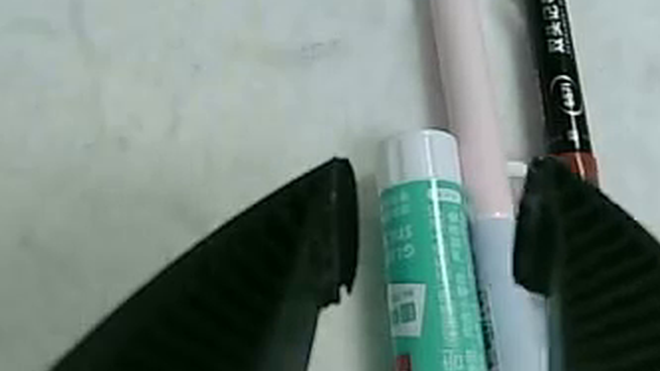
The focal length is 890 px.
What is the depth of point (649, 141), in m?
0.27
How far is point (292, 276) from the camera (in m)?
0.12
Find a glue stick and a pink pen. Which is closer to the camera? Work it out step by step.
Glue stick: pixel (429, 332), depth ≈ 21.5 cm
Pink pen: pixel (462, 56), depth ≈ 26.5 cm
Comparison: 21.5 < 26.5
Answer: glue stick
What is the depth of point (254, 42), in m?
0.27
